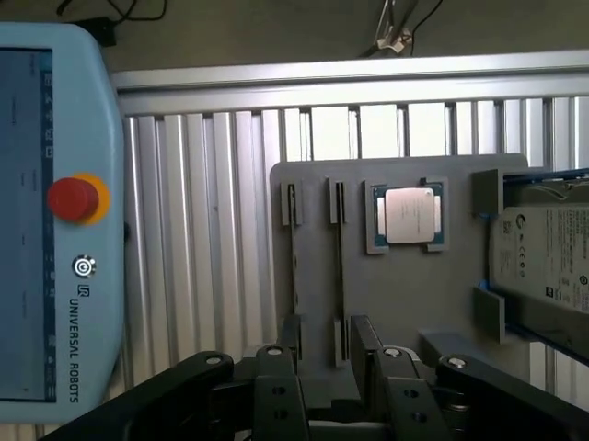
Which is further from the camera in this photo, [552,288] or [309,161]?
[309,161]

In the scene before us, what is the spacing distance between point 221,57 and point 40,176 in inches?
39.65

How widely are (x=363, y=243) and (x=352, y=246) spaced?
0.010 metres

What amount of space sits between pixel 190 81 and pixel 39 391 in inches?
10.61

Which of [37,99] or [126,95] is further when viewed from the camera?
[126,95]

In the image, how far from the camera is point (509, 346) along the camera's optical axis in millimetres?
301

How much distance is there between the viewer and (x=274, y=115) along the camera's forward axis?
30.1cm

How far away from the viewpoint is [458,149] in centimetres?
30.0

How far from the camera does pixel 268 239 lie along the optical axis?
305 mm

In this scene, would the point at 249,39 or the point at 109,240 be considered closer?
the point at 109,240

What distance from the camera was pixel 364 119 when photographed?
300 millimetres

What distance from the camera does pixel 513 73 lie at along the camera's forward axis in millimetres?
298

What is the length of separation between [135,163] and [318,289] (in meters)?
0.186

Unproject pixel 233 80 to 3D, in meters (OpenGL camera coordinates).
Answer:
(-0.050, 0.119, -0.298)

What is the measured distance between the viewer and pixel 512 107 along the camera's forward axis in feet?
0.979

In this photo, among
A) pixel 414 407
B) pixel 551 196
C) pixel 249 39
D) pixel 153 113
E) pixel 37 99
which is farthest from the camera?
pixel 249 39

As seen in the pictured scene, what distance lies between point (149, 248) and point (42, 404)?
0.455 ft

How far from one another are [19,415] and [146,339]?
0.100 metres

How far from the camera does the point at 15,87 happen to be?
26.1cm

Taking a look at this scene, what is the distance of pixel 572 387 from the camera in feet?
1.013

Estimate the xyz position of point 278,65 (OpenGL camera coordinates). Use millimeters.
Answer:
(-13, 132, -298)

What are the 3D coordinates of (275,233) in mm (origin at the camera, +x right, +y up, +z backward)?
(-15, -7, -302)

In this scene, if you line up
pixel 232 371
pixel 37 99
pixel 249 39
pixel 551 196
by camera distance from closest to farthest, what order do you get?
pixel 232 371 → pixel 551 196 → pixel 37 99 → pixel 249 39
